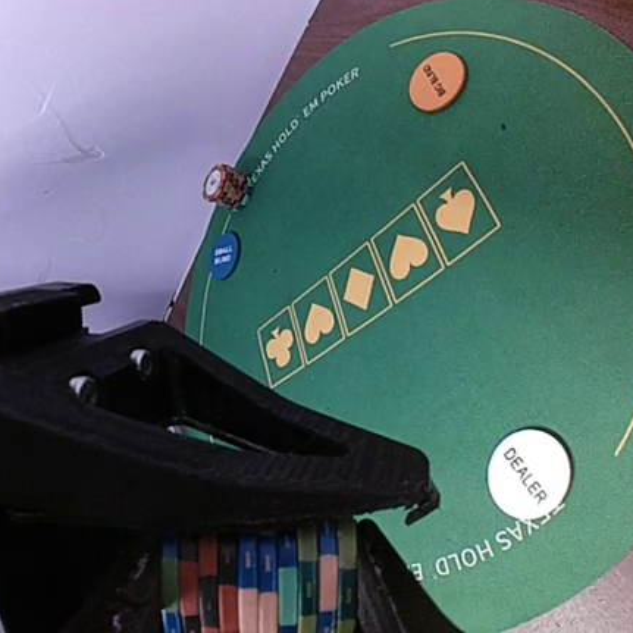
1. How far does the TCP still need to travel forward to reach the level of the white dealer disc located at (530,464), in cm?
10 centimeters
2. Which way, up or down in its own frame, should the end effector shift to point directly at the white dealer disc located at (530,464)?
down
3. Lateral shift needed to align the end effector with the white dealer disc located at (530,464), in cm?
14 centimeters right
